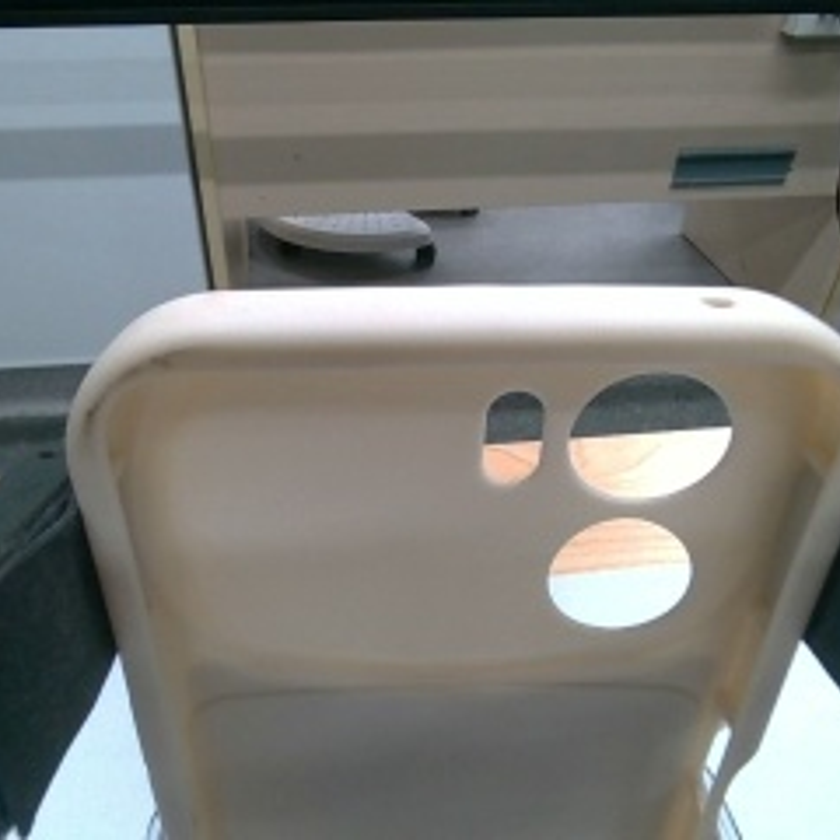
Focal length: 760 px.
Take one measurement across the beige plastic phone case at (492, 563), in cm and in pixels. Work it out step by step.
True size ≈ 7.8 cm
Edge pixels: (99, 563), (827, 563)
Apparent size = 827 − 99 = 728 px
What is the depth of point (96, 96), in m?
1.110
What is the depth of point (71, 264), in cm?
125.7
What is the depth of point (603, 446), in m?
0.359
